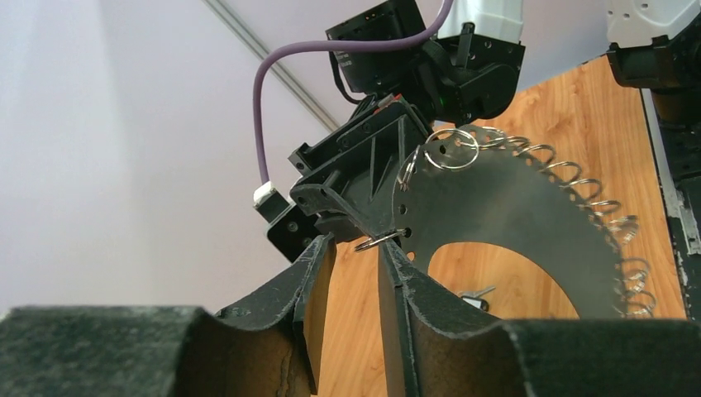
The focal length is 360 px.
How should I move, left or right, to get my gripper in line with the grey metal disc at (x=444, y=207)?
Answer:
It's right for the grey metal disc at (x=444, y=207).
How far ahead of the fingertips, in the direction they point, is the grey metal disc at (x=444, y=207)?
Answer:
1.0 inches in the pointing direction.
